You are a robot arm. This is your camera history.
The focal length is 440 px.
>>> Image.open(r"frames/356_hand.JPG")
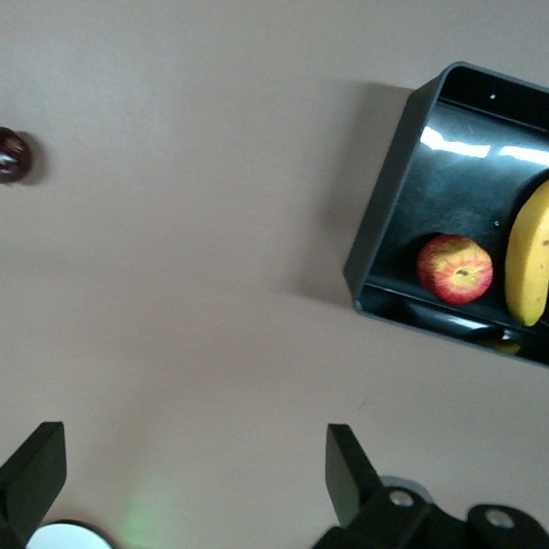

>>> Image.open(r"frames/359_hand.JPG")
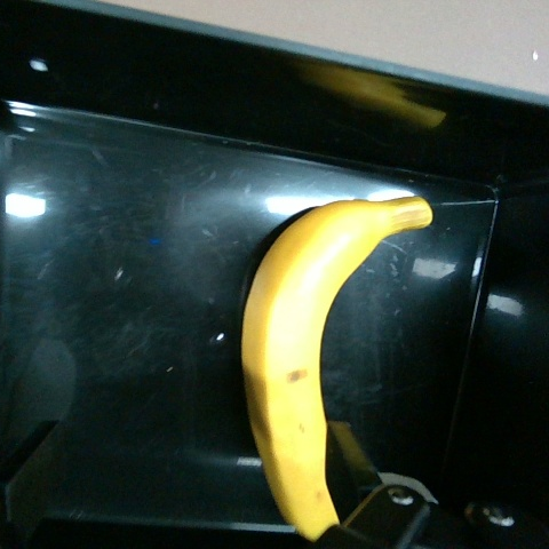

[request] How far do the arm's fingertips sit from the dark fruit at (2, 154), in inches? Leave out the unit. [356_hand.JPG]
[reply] 16.6
